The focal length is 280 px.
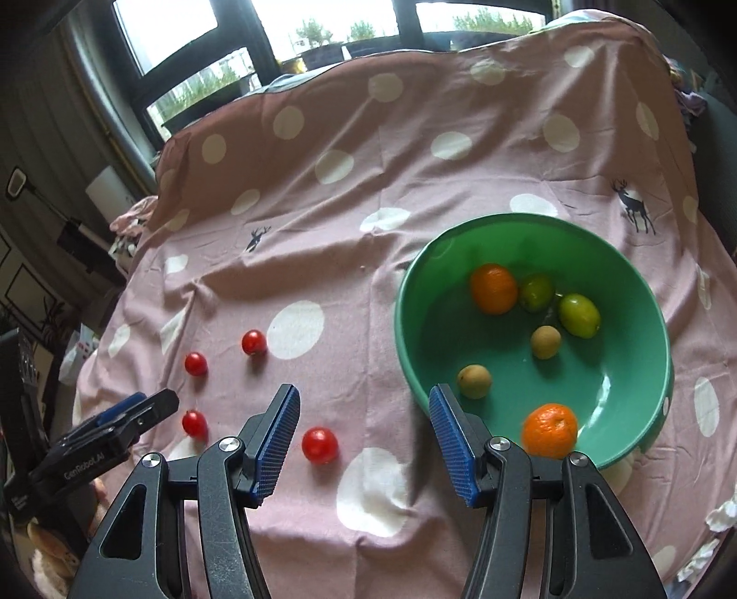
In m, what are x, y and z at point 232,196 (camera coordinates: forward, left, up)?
(0.513, 0.284, 0.252)

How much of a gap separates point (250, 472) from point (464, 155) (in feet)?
1.55

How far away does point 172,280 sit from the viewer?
0.39 m

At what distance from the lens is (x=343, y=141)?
1.408 ft

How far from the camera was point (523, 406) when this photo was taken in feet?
0.63

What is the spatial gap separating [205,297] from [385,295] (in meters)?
0.24

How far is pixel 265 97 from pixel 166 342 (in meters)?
0.49

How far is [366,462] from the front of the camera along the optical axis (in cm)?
18.6

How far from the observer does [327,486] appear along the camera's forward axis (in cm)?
19.3

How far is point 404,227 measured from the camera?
326mm

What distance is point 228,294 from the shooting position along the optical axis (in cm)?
34.4

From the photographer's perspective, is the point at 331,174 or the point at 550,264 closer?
the point at 550,264

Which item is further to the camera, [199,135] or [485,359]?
[199,135]

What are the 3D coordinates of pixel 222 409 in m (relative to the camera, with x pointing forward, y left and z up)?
(0.259, 0.152, -0.098)

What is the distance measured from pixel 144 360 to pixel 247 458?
37.8 centimetres

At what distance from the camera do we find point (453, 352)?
0.752ft

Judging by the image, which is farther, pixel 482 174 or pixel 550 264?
pixel 482 174
